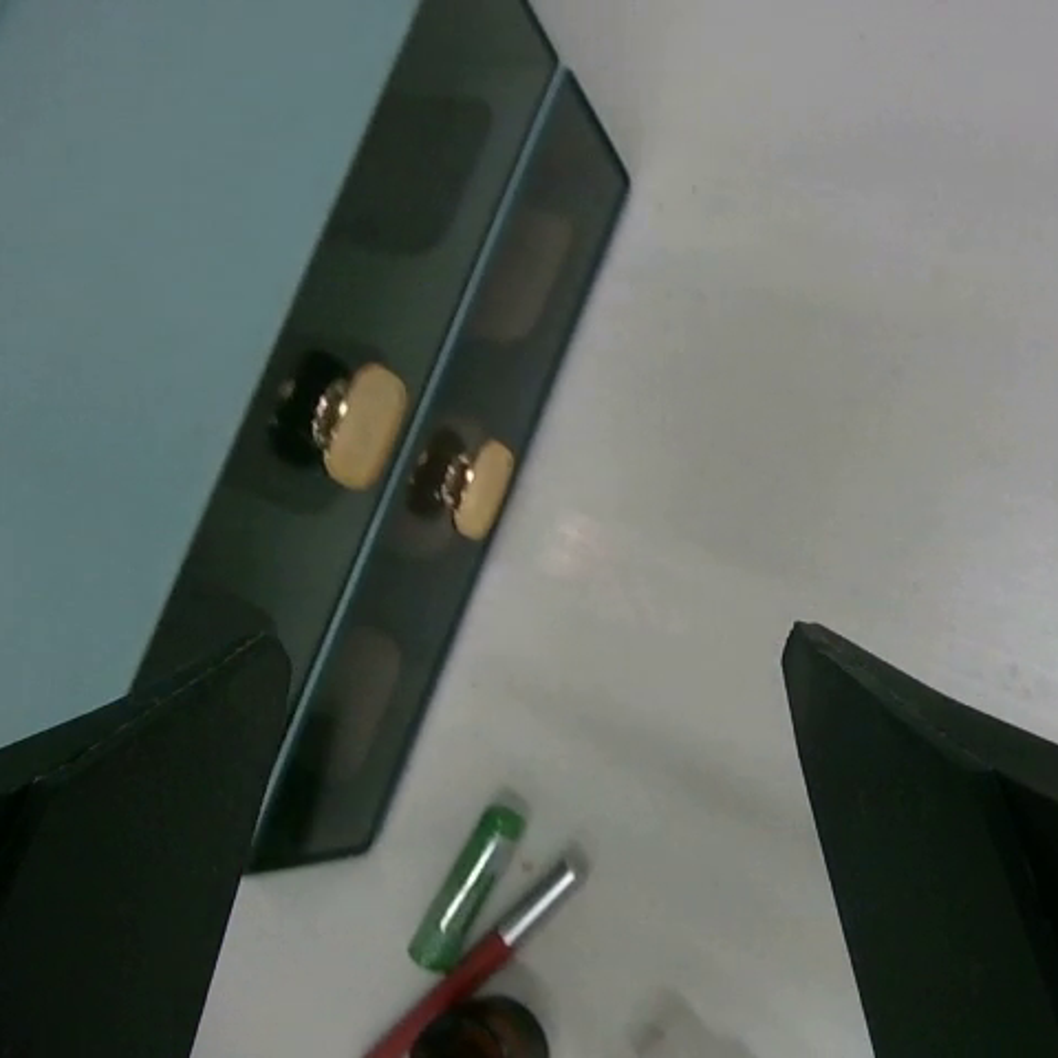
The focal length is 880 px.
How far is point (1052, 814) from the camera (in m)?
0.070
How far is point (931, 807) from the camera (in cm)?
8.9
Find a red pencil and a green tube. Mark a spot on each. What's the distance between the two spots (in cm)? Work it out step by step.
Red pencil: pixel (556, 887), depth ≈ 33.9 cm
Green tube: pixel (439, 937), depth ≈ 34.7 cm
Difference in the image plane ≈ 5.2 cm
Depth difference = 34.7 − 33.9 = 0.8 cm
Total distance = √(difference in the image plane² + depth difference²) = √(5.2² + 0.8²) = 5.3 cm
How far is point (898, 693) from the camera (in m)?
0.109
